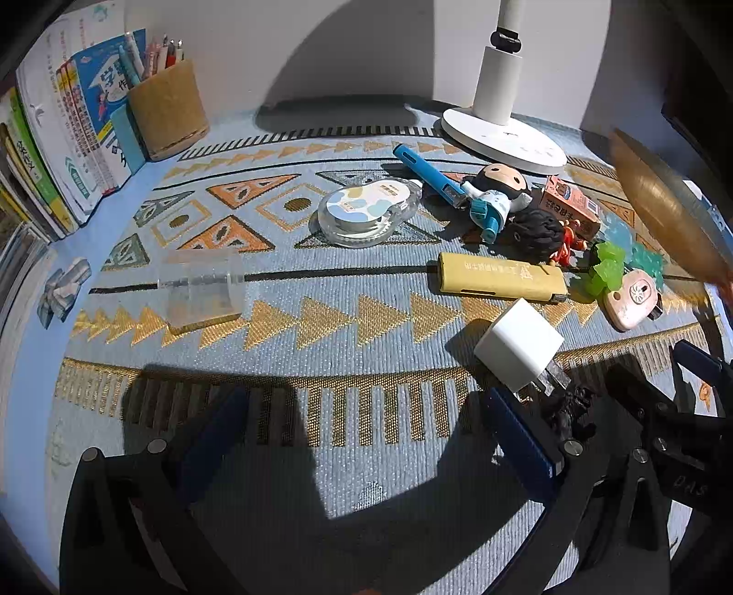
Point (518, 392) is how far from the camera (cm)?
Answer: 11.1cm
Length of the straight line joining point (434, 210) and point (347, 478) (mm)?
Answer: 167mm
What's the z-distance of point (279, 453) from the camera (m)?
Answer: 0.098m
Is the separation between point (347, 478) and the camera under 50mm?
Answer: No
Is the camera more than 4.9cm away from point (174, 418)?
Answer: Yes
